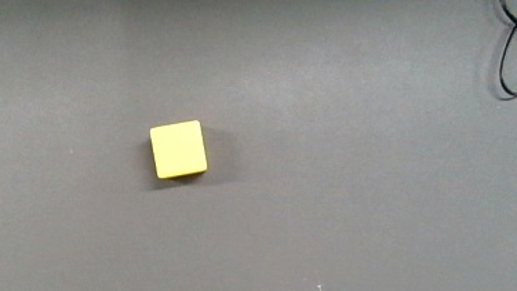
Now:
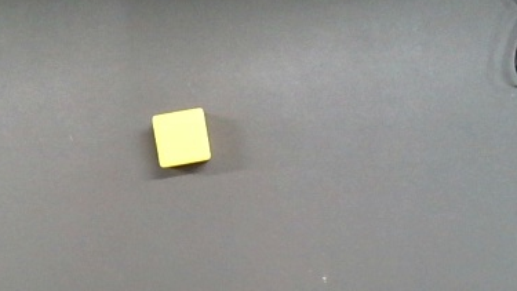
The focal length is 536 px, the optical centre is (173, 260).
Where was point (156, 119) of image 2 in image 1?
[154, 131]
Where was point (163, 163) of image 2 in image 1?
[160, 174]
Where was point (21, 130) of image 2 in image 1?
[22, 143]
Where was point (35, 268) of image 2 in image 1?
[35, 278]
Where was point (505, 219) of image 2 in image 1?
[494, 228]
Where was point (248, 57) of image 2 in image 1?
[243, 72]
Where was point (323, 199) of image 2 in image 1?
[317, 208]
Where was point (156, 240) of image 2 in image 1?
[154, 250]
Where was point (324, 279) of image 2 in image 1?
[319, 287]
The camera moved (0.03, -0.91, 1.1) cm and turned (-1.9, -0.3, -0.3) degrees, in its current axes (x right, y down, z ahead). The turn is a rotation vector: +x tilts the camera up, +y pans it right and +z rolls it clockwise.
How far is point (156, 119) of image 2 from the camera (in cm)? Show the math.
Match in image 1: (154, 131)
Lens distortion: small
Without the rotation = (154, 131) rotated by (1.9, 0.3, 0.3) degrees = (157, 112)
Disparity in y = 112 − 119 = -7 px, too small to triangulate
Estimated depth ≈ 50.3 cm
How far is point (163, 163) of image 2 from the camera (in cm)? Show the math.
Match in image 1: (160, 174)
Lens distortion: small
Without the rotation = (160, 174) rotated by (1.9, 0.3, 0.3) degrees = (163, 156)
Disparity in y = 156 − 163 = -7 px, too small to triangulate
Estimated depth ≈ 51.0 cm
